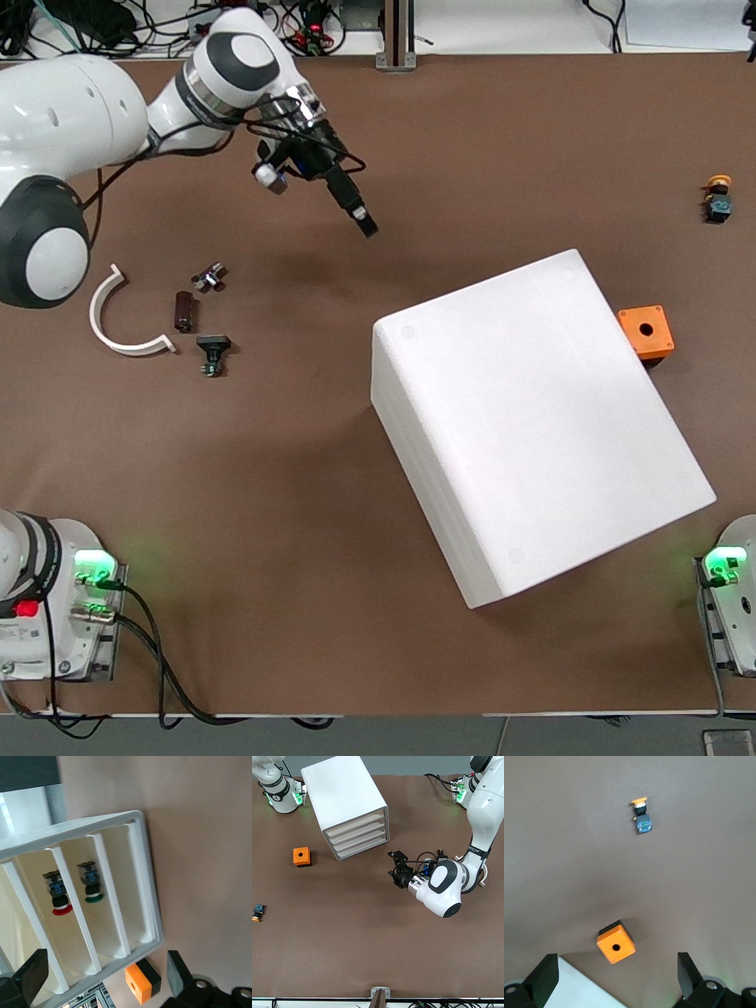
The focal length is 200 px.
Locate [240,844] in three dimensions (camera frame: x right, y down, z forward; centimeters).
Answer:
(12.5, -4.1, 22.5)

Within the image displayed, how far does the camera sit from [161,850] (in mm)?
346

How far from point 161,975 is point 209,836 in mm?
392

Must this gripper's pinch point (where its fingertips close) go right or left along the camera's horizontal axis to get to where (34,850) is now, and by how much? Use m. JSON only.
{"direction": "left", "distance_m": 0.111}

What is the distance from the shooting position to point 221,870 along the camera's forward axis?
0.26m

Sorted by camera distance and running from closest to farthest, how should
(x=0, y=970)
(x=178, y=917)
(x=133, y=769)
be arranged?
1. (x=0, y=970)
2. (x=133, y=769)
3. (x=178, y=917)

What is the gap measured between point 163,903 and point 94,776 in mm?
325

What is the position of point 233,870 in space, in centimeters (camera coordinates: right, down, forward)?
(12.6, -1.3, 24.2)

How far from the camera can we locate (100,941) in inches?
18.25

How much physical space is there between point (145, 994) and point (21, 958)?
0.32 m

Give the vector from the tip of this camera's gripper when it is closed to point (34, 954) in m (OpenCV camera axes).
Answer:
(-0.048, -0.015, -0.027)

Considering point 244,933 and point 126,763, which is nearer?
point 244,933

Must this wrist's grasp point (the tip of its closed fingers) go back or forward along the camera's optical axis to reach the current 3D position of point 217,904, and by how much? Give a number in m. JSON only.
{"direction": "forward", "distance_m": 0.116}

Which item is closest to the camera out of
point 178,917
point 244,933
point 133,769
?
point 244,933

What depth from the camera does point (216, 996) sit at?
0.10m

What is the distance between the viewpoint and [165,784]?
0.950 ft

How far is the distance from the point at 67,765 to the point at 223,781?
1.680 feet

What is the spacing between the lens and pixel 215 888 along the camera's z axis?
0.898ft

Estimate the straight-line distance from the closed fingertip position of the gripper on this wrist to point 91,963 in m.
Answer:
0.27

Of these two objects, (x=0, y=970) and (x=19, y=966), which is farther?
(x=19, y=966)

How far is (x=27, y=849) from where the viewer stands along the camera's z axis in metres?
0.27

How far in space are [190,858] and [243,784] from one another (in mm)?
114

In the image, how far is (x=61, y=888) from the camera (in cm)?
35.3

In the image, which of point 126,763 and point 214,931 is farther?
point 126,763

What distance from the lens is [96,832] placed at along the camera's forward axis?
317 mm

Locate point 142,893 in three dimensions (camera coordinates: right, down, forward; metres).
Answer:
(0.033, 0.023, 0.399)

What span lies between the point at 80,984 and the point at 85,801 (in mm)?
452
